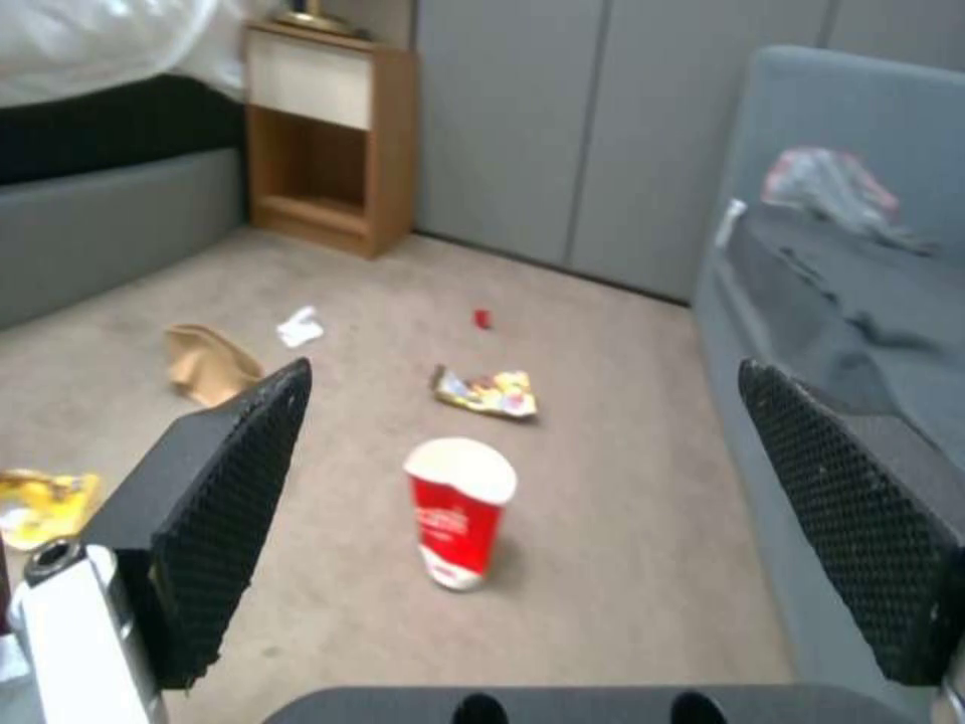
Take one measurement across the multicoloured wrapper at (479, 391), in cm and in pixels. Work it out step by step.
True size ≈ 19.6 cm
Endpoints: (431, 388), (534, 396)
Apparent size = √((534 − 431)² + (396 − 388)²) = 103 px
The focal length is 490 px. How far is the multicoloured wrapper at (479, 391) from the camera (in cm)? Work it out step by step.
Distance from the camera = focal length × true size / apparent size = 490 × 19.6 / 103 = 93.2 cm
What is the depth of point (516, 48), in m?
1.462
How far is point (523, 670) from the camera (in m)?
0.499
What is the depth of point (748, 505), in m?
0.800
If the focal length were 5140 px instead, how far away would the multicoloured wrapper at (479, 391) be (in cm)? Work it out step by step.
Distance from the camera = focal length × true size / apparent size = 5140 × 19.6 / 103 = 978.1 cm
